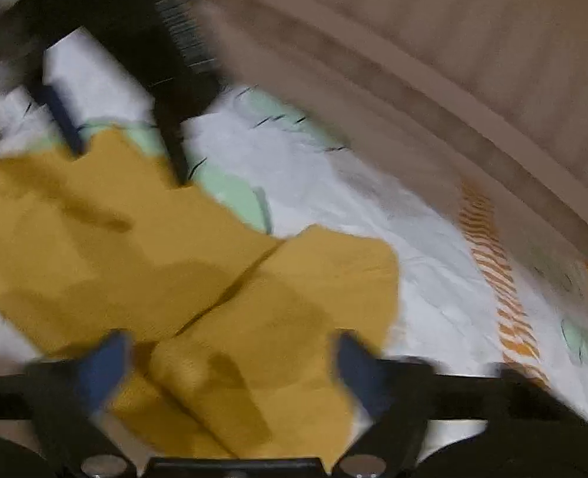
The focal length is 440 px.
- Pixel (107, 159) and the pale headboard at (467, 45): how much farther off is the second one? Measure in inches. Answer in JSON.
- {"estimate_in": 23.5}
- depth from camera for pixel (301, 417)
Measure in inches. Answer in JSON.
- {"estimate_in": 8.0}
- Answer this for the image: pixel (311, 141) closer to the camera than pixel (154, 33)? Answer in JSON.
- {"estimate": false}
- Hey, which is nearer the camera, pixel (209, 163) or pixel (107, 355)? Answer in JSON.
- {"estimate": "pixel (107, 355)"}
